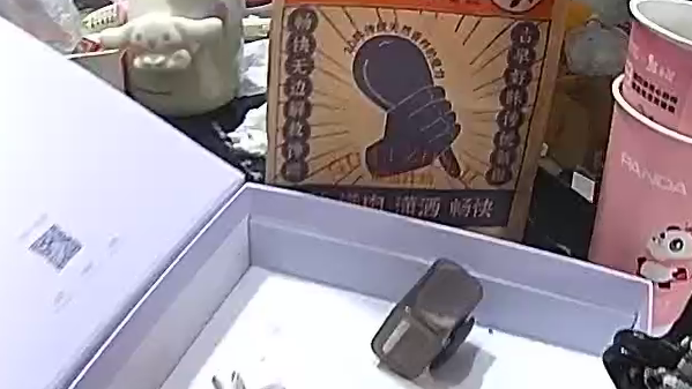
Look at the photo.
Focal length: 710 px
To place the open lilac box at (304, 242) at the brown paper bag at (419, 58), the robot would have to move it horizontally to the right in the image.
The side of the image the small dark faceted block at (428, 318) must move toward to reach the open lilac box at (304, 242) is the left.
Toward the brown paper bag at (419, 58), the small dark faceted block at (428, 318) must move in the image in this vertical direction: up.
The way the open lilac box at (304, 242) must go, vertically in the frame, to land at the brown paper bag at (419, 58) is up.
